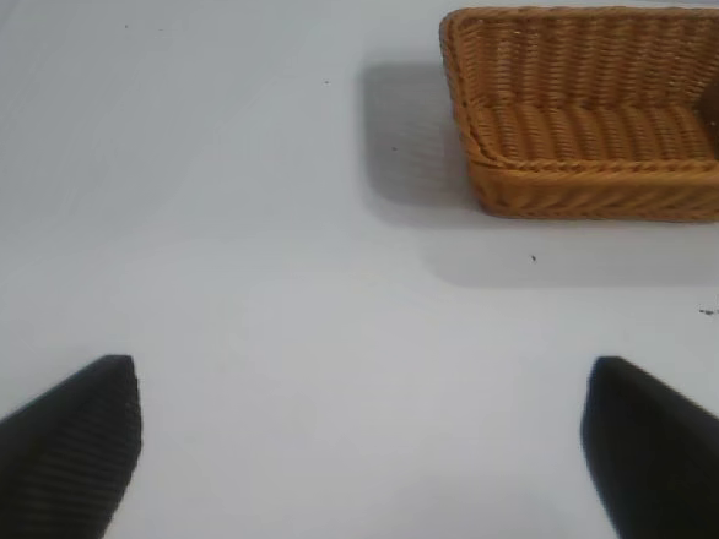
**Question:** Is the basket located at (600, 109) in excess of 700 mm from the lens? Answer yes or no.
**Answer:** no

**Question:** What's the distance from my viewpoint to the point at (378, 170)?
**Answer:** approx. 467 mm

